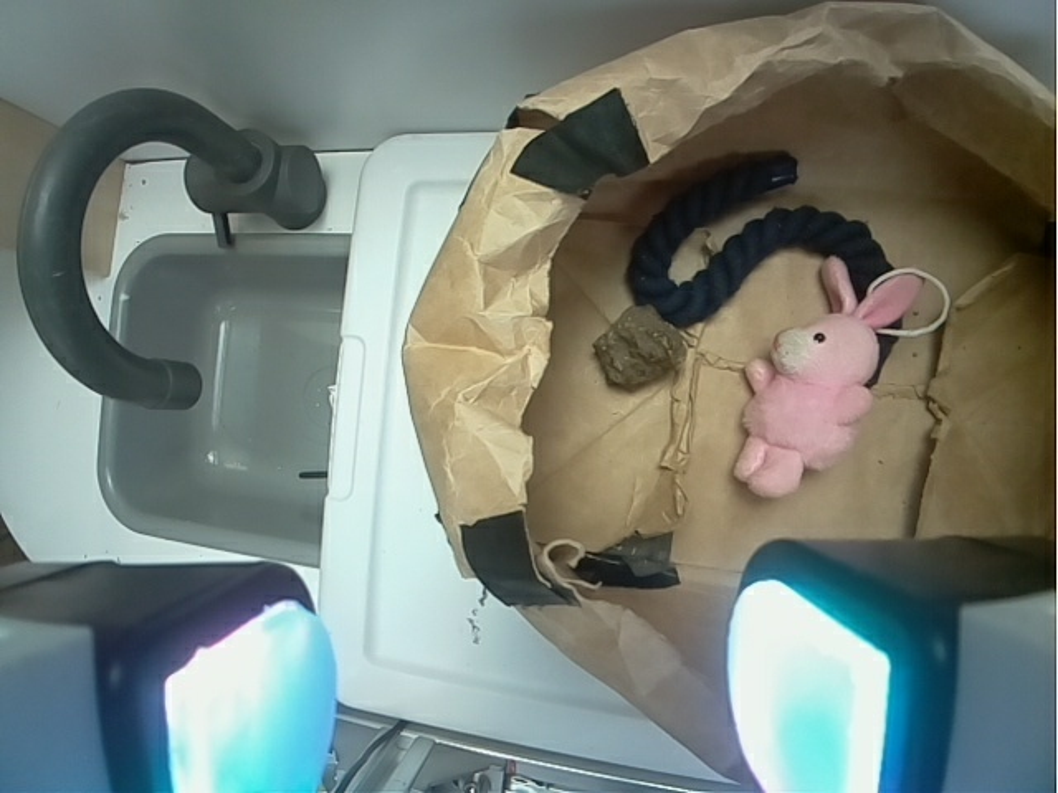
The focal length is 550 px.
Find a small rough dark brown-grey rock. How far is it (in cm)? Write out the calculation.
Location: (638, 347)
Endpoints: (600, 365), (678, 329)
Apparent size = sqrt((678 - 600)^2 + (365 - 329)^2) = 86 px
Real size: about 3.6 cm
Distance from the camera = focal length * real size / apparent size = 550 * 3.6 / 86 = 23.0 cm
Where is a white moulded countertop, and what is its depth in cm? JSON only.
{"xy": [389, 579], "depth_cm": 27.0}
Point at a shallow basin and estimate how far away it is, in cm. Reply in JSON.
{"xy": [248, 397], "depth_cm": 37.2}
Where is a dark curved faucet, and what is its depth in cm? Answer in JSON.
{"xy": [73, 217], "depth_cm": 18.0}
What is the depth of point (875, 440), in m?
0.230
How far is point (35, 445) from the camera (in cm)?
36.0
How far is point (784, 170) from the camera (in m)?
0.218
